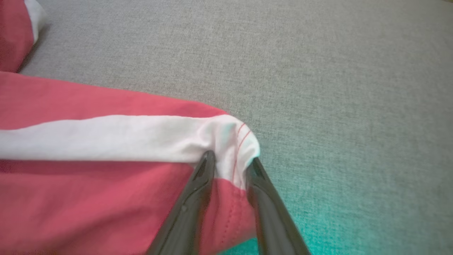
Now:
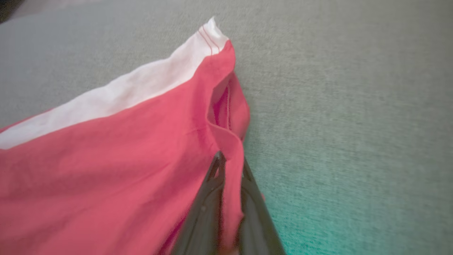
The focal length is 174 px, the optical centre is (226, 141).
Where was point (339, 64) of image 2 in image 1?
[298, 10]
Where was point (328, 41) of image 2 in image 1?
out of view
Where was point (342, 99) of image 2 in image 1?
[301, 28]
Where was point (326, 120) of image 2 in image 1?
[290, 39]
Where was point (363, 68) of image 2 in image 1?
[315, 13]
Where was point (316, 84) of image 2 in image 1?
[281, 19]
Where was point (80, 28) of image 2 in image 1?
out of view
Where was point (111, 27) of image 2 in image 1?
out of view
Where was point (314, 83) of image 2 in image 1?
[279, 18]
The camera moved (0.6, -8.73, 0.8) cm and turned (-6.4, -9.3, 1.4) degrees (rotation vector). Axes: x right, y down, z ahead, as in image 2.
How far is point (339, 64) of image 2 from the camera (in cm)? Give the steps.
Match in image 1: (298, 10)
Lens distortion: small
Without the rotation = (298, 10) rotated by (6.4, 9.3, -1.4) degrees = (340, -41)
Disparity in y = -41 - 64 = -105 px
Pixels from centre = -41 - 141 = -182 px
Depth = (focal length * move down - pixels from centre * move ahead) / disparity = (174 * (-8.73) - (-182) * 0.8) / (-105) = (-1519.02 - (-145.6)) / (-105) = -1373.42 / (-105) = 13.1 cm
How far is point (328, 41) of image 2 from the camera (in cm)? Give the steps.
Match in image 1: out of view, so can't triangulate
Depth: about 13.7 cm
